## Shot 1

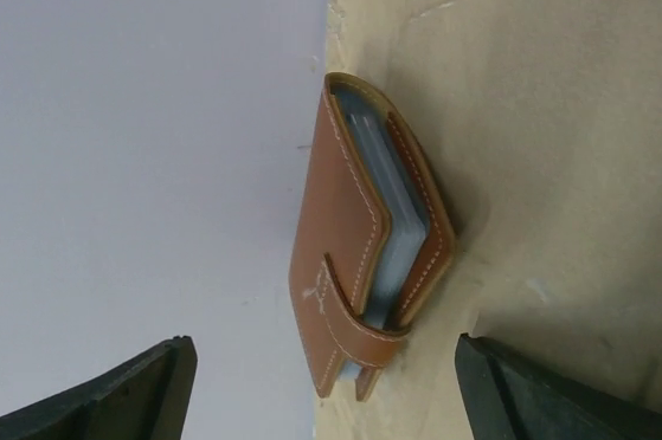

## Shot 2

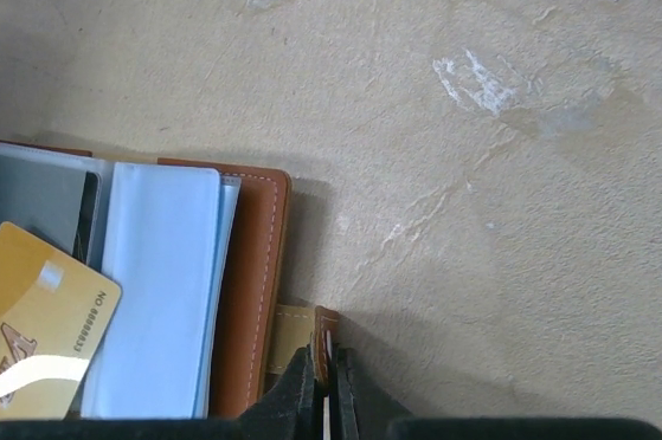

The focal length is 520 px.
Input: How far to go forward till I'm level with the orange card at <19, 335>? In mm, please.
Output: Roughly 21 mm ahead of the tips.
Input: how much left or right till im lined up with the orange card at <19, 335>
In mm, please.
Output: 112 mm left.
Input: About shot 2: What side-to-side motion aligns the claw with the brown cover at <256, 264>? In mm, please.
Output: 22 mm left, roughly.
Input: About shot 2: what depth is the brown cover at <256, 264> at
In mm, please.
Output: Somewhere near 154 mm.
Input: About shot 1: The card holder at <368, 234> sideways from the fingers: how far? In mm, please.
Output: 12 mm right.
